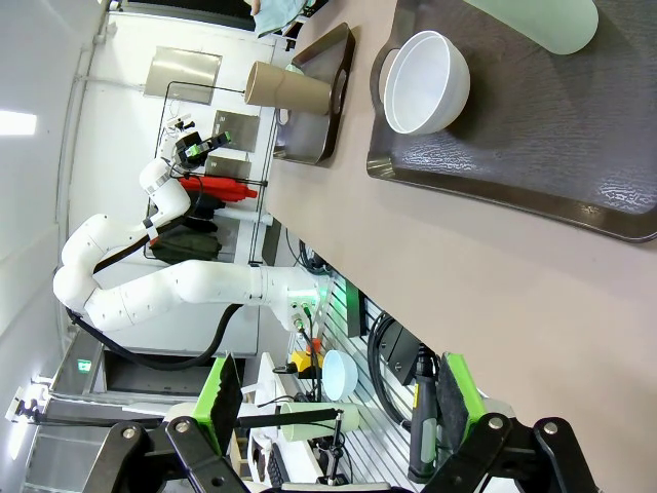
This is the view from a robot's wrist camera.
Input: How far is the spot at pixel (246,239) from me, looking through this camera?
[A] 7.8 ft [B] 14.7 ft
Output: [B]
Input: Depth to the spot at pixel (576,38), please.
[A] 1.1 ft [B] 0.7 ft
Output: [B]
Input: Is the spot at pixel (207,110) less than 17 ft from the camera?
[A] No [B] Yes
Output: [B]
